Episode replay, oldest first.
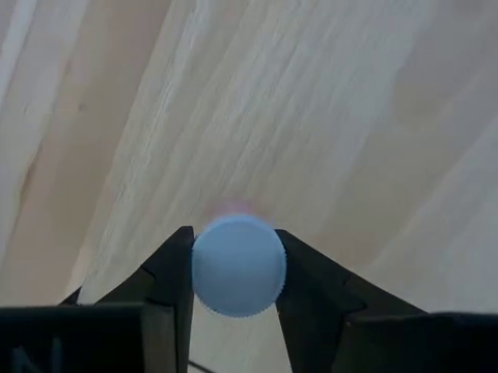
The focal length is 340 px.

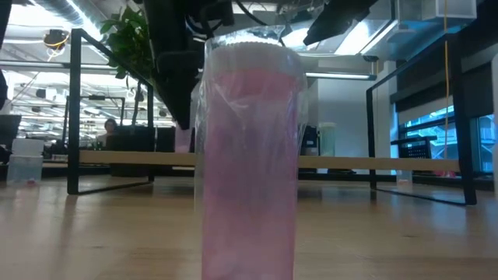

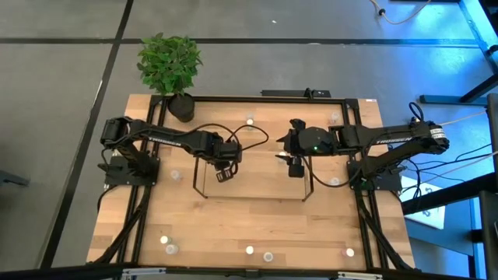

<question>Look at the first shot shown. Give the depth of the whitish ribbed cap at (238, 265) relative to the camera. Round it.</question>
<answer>4 in</answer>
